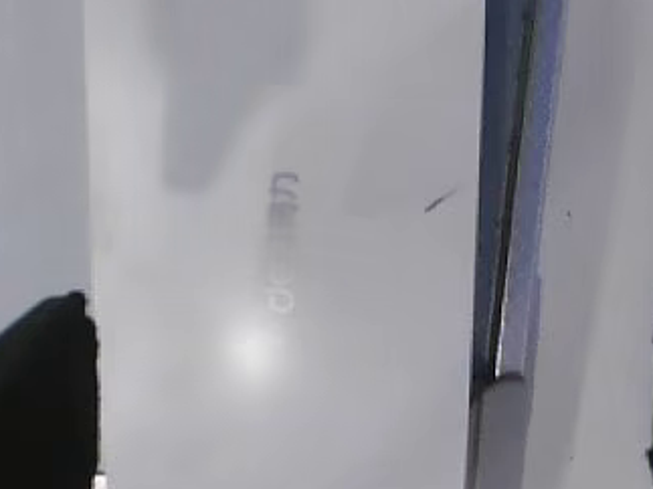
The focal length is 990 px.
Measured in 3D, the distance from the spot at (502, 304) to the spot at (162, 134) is 74 millimetres.
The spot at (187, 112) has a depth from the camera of 153 millimetres.
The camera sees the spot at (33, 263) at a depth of 198 millimetres.
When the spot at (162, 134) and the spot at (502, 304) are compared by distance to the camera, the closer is the spot at (162, 134).
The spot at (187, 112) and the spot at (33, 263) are 62 millimetres apart.
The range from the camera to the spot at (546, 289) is 205 millimetres.
